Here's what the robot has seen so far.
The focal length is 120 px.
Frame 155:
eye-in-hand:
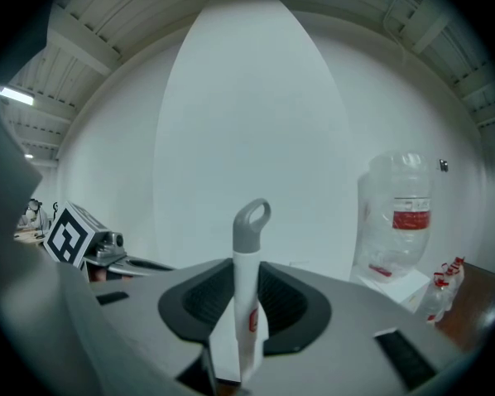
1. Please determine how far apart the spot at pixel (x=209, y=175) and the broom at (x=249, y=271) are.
23.4 cm
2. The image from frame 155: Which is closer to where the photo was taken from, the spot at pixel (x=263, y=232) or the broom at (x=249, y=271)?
the broom at (x=249, y=271)
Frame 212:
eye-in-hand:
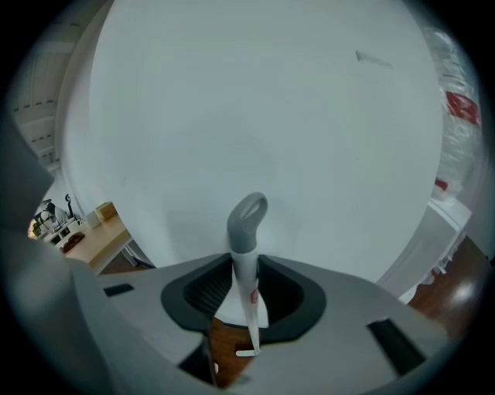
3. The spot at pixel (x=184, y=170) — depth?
8.9 cm
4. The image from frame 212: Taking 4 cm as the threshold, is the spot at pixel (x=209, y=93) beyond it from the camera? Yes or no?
yes
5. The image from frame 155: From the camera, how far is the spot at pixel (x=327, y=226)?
24.5 cm
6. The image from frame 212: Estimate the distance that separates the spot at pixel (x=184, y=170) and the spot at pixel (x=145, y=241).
18.3 cm
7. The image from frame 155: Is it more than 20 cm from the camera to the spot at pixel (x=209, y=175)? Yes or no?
yes
